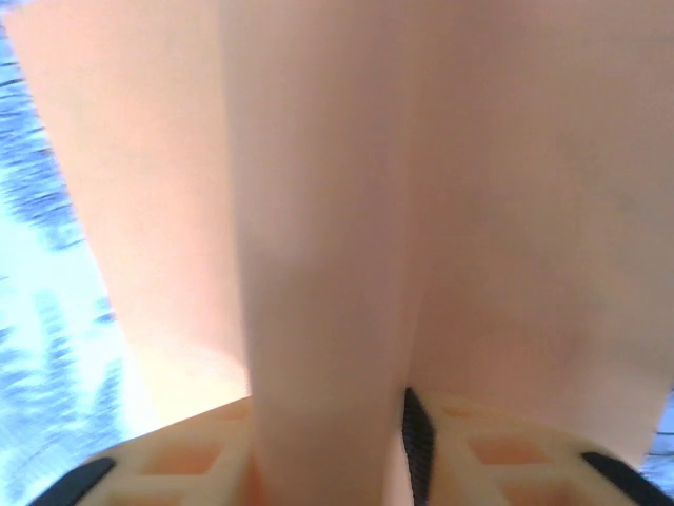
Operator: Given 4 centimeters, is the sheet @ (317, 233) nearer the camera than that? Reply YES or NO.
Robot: NO
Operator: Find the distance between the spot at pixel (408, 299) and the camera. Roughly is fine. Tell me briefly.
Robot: That's 9 centimeters.
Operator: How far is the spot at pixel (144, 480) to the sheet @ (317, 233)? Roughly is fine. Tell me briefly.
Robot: Around 5 centimeters.
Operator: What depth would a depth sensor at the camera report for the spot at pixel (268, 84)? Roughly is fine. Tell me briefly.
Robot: About 8 centimeters.
